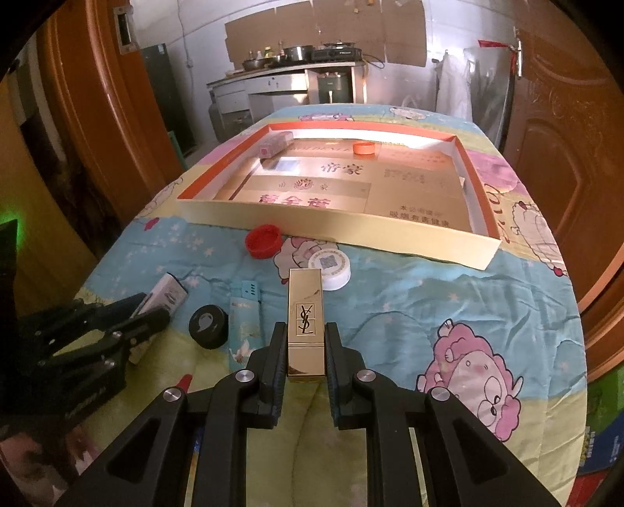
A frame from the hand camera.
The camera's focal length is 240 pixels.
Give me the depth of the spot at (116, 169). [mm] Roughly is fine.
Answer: 238
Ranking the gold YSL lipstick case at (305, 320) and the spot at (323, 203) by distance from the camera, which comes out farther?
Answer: spot at (323, 203)
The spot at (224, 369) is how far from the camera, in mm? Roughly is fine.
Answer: 135
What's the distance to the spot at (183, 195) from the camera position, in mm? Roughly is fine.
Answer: 229
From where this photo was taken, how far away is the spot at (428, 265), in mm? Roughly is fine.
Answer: 162
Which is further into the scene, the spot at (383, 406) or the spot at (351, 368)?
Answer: spot at (351, 368)
